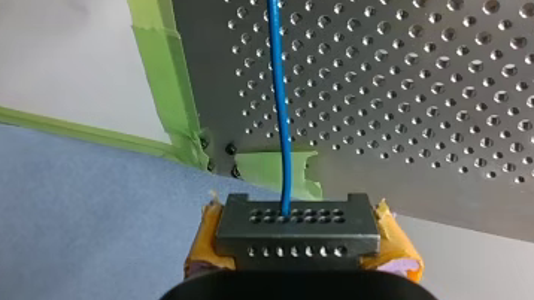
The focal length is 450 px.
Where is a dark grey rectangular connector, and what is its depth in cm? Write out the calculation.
Position in the image: (319, 239)
Endpoints: (217, 232), (378, 232)
Size in the image = 378 - 217 = 161 px
True size ≈ 4.1 cm
Depth = focal length * true size / size in the image = 450 * 4.1 / 161 = 11.5 cm
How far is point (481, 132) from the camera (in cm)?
32.1
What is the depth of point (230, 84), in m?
0.369
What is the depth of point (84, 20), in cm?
38.0
